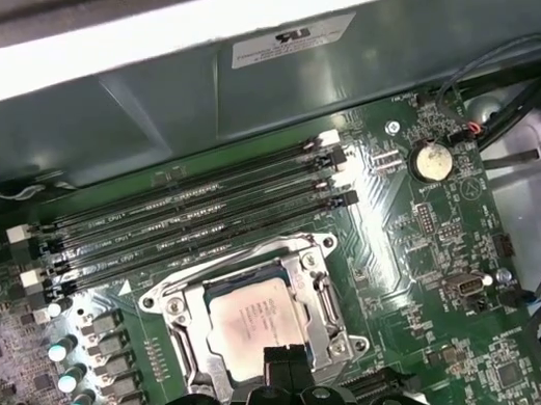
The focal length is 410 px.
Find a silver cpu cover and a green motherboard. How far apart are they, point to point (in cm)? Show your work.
Silver cpu cover: pixel (245, 301), depth ~ 19.8 cm
Green motherboard: pixel (421, 267), depth ~ 21.7 cm
Gap across the image ~ 9.3 cm
Depth gap = 21.7 - 19.8 = 1.9 cm
Distance = sqrt(gap across the image**2 + depth gap**2) = sqrt(9.3**2 + 1.9**2) = 9.5 cm
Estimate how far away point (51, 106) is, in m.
0.10
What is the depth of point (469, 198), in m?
0.22
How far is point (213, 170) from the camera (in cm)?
20.5
